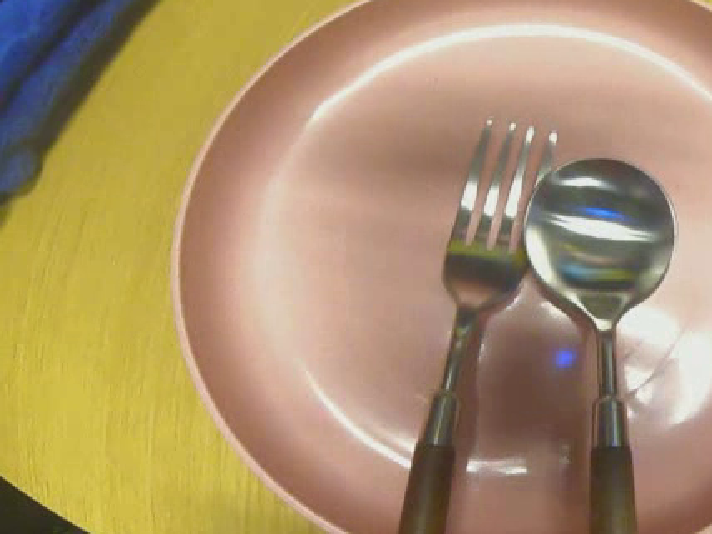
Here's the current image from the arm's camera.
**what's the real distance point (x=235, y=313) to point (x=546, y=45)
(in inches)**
5.9 inches

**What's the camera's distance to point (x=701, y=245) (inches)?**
5.6 inches

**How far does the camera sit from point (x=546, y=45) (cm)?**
18.0 centimeters

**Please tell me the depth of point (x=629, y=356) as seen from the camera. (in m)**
0.143 meters

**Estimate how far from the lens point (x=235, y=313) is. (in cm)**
18.5 centimeters

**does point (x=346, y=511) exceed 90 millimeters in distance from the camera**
Yes

